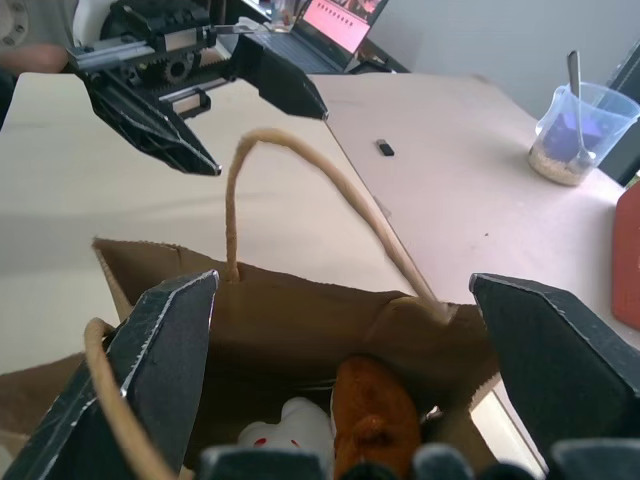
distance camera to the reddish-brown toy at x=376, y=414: 18.6 cm.
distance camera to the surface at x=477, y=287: 10.2 cm.
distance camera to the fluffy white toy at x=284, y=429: 20.8 cm.
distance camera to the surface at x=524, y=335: 8.0 cm.
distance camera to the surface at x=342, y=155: 48.7 cm.
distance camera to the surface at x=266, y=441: 20.4 cm.
